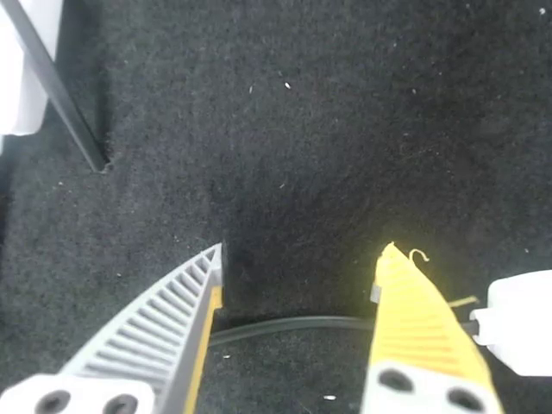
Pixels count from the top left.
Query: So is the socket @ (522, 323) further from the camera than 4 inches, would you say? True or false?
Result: true
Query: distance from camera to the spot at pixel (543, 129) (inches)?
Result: 5.1 inches
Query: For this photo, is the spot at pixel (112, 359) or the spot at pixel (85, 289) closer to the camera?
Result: the spot at pixel (112, 359)
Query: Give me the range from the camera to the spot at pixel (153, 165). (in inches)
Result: 4.8 inches
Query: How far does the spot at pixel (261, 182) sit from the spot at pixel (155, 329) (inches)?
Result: 2.2 inches
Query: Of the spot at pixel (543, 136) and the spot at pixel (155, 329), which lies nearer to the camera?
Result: the spot at pixel (155, 329)
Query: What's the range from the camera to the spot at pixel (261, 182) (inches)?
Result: 4.9 inches
